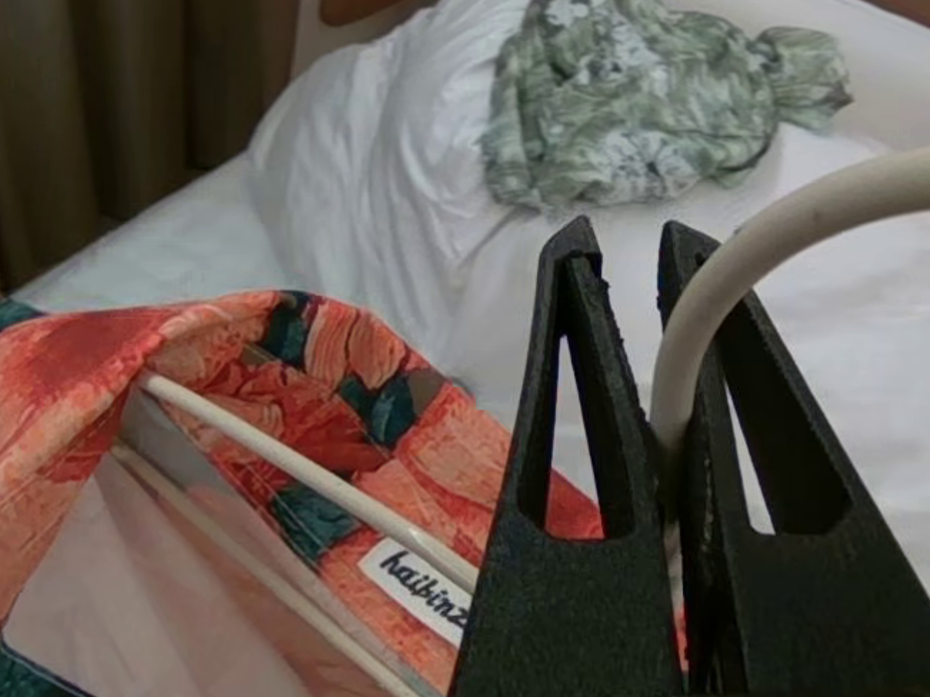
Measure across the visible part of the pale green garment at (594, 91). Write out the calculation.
Actual size ≈ 31.3 cm
Endpoints: (496, 52), (760, 157)
Size in pixels = √((760 − 496)² + (157 − 52)²) = 284 px
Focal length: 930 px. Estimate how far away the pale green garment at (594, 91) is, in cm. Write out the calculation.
Distance = focal length × actual size / size in pixels = 930 × 31.3 / 284 = 102.5 cm
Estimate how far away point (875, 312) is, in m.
1.03
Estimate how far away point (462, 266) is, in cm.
100.9
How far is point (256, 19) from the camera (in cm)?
200.5
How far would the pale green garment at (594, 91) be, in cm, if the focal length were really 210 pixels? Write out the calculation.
Distance = focal length × actual size / size in pixels = 210 × 31.3 / 284 = 23.1 cm
